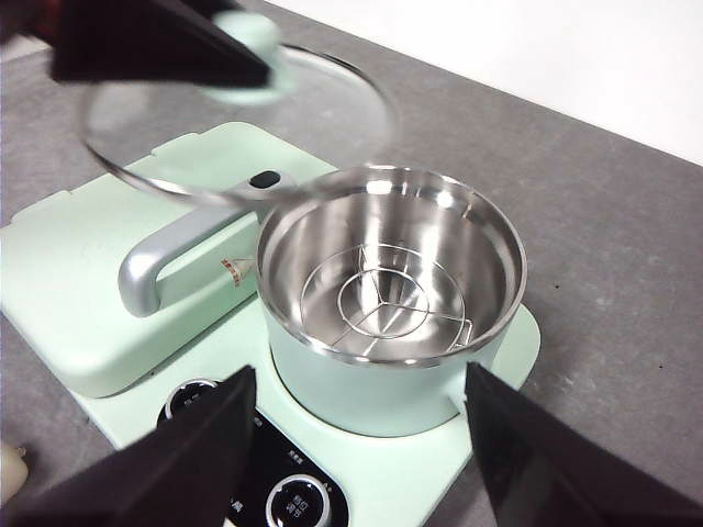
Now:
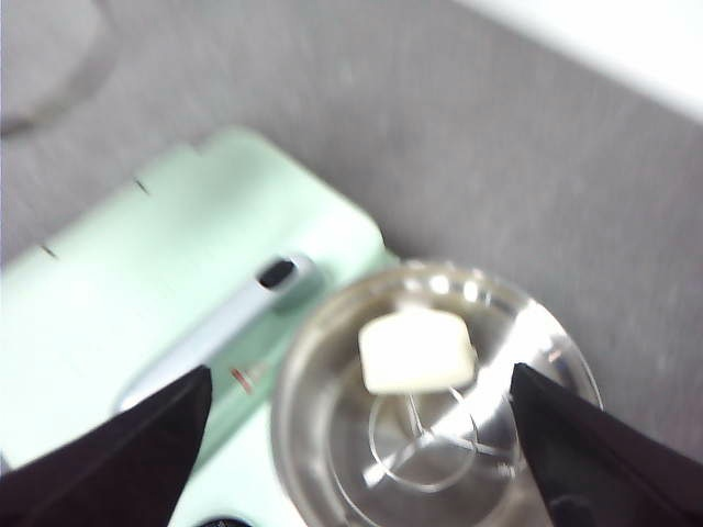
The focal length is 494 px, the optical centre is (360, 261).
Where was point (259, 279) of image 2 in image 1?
[249, 181]
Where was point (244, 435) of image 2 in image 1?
[230, 326]
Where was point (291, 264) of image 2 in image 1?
[274, 176]
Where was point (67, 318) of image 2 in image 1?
[83, 231]
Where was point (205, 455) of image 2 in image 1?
[196, 338]
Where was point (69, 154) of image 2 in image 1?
[84, 161]
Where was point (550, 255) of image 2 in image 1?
hidden
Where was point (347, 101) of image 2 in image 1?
[324, 125]
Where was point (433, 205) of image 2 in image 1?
hidden
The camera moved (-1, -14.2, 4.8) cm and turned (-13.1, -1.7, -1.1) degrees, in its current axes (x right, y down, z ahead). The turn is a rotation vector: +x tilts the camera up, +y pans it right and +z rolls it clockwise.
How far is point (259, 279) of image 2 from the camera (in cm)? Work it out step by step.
Match in image 1: (249, 181)
Lens distortion: small
With the camera's turn undone = (249, 181) rotated by (13.1, 1.7, 1.1) degrees = (260, 57)
Parallax in y = 57 − 279 = -222 px
Pixels from centre = 57 − 261 = -204 px
Depth = (focal length × move down − pixels from centre × move ahead) / parallax = (494 × (-14.2) − (-204) × 4.8) / (-222) = (-7014.8 − (-979.2)) / (-222) = -6035.6 / (-222) = 27.2 cm
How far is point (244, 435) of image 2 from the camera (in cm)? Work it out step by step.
Match in image 1: (230, 326)
Lens distortion: small
With the camera's turn undone = (230, 326) rotated by (13.1, 1.7, 1.1) degrees = (246, 210)
Parallax in y = 210 − 435 = -225 px
Pixels from centre = 210 − 261 = -51 px
Depth = (focal length × move down − pixels from centre × move ahead) / parallax = (494 × (-14.2) − (-51) × 4.8) / (-225) = (-7014.8 − (-244.8)) / (-225) = -6770 / (-225) = 30.1 cm
